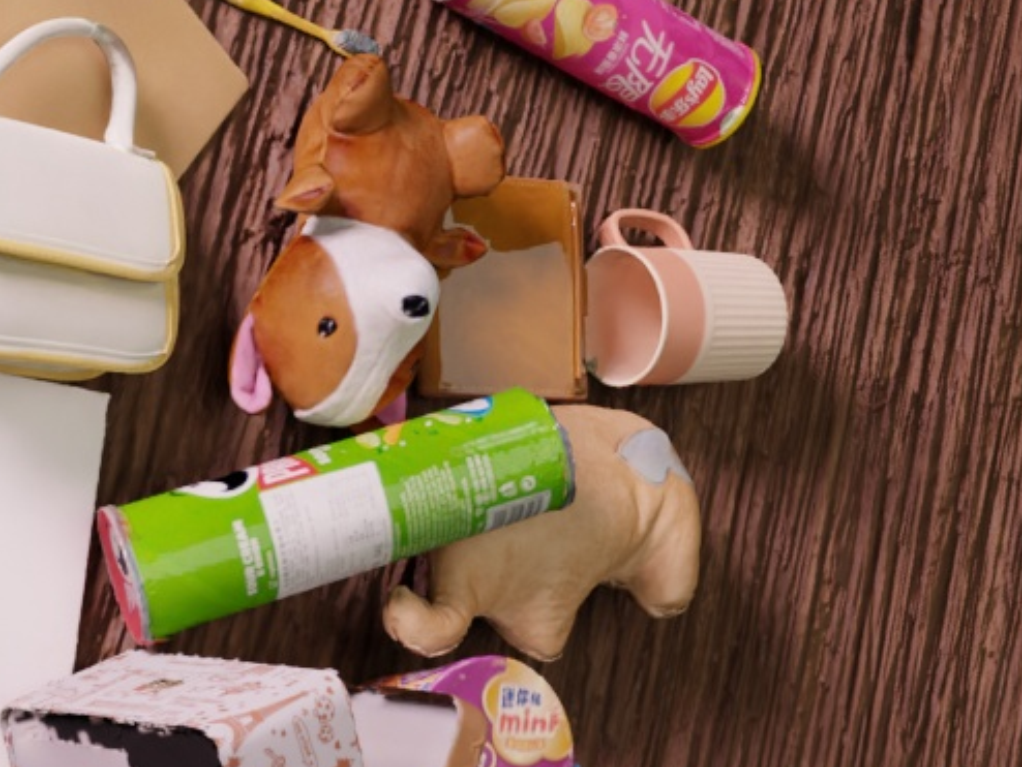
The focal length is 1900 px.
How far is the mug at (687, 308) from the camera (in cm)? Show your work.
Edge pixels: (586, 302), (788, 302)
True size across the line of sight ≈ 12.2 cm
Size in pixels = 788 − 586 = 202 px
Distance from the camera = focal length × true size ÷ size in pixels = 1900 × 12.2 ÷ 202 = 114.8 cm
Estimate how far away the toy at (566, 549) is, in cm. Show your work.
Edge pixels: (392, 590), (696, 588)
True size across the line of sight ≈ 16.9 cm
Size in pixels = √((696 − 392)² + (590 − 588)²) = 304 px
Distance from the camera = focal length × true size ÷ size in pixels = 1900 × 16.9 ÷ 304 = 105.6 cm
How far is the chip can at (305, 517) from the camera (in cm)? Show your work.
Edge pixels: (109, 580), (568, 448)
True size across the line of sight ≈ 24.2 cm
Size in pixels = √((568 − 109)² + (580 − 448)²) = 478 px
Distance from the camera = focal length × true size ÷ size in pixels = 1900 × 24.2 ÷ 478 = 96.2 cm
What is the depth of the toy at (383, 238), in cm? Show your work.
Edge pixels: (369, 53), (251, 414)
True size across the line of sight ≈ 20.2 cm
Size in pixels = √((369 − 251)² + (414 − 53)²) = 380 px
Distance from the camera = focal length × true size ÷ size in pixels = 1900 × 20.2 ÷ 380 = 101.0 cm
